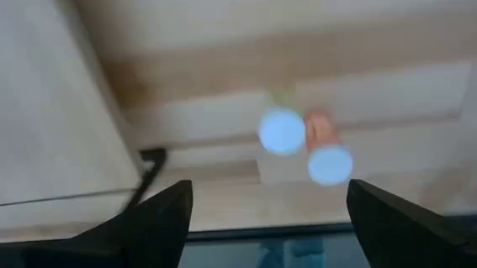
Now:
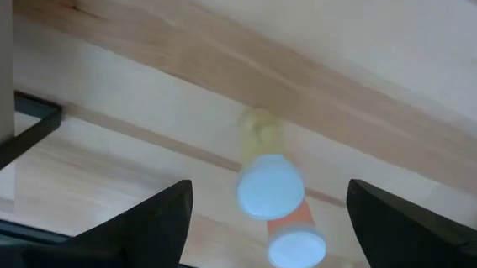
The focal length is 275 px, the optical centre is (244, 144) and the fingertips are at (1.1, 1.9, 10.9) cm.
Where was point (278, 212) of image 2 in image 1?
[298, 142]
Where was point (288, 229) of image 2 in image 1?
[315, 152]
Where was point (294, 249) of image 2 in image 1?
[327, 164]
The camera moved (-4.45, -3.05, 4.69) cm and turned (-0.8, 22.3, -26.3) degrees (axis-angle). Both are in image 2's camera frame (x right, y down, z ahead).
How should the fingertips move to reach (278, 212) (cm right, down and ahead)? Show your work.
In image 1: (298, 142)
Lens distortion: small
Without the rotation = (298, 142) rotated by (0.8, -22.3, 26.3) degrees = (190, 138)
Parallax in x = 190 - 278 = -88 px
Pixels from centre = 190 - 244 = -54 px
Depth = (focal length * move right - pixels from centre * move ahead) / parallax = (275 * (-4.45) - (-54) * 4.69) / (-88) = (-1223.75 - (-253.26)) / (-88) = -970.49 / (-88) = 11.0 cm
Right of the camera = (x - centre x) * depth / focal length = (278 - 244) * 11.0 / 275 = 1.4 cm
Down from the camera = (y - centre y) * depth / focal length = (212 - 144) * 11.0 / 275 = 2.7 cm
Offset = (right, down, depth) - fingertips = (1.4, 2.7, 11.0) - (1.1, 1.9, 10.9) = (0.3, 0.8, 0.1) cm
Would the fingertips close on that exact spot? yes
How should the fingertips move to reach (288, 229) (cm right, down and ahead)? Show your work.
In image 1: (315, 152)
Lens distortion: small
Without the rotation = (315, 152) rotated by (0.8, -22.3, 26.3) degrees = (200, 154)
Parallax in x = 200 - 288 = -88 px
Pixels from centre = 200 - 244 = -44 px
Depth = (focal length * move right - pixels from centre * move ahead) / parallax = (275 * (-4.45) - (-44) * 4.69) / (-88) = (-1223.75 - (-206.36)) / (-88) = -1017.39 / (-88) = 11.6 cm
Right of the camera = (x - centre x) * depth / focal length = (288 - 244) * 11.6 / 275 = 1.9 cm
Down from the camera = (y - centre y) * depth / focal length = (229 - 144) * 11.6 / 275 = 3.6 cm
Offset = (right, down, depth) - fingertips = (1.9, 3.6, 11.6) - (1.1, 1.9, 10.9) = (0.8, 1.7, 0.7) cm
Would the fingertips close on that exact spot? no
